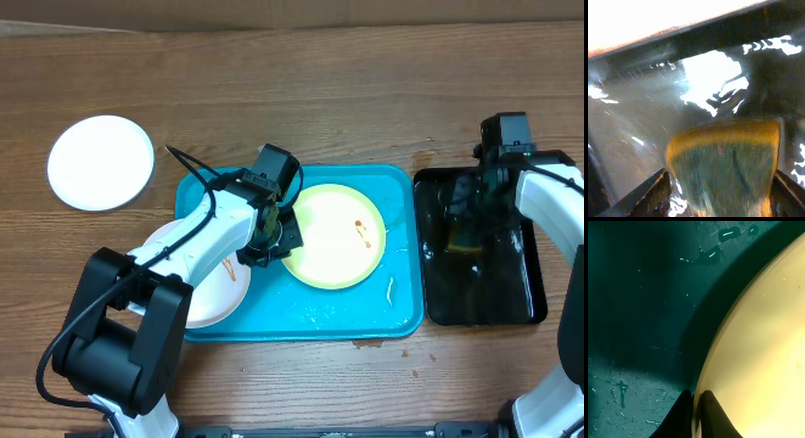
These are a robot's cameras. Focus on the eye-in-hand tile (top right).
How far apart are the jaw tips and the yellow-and-green sponge at 723,153? A rough figure will do.
Answer:
2 cm
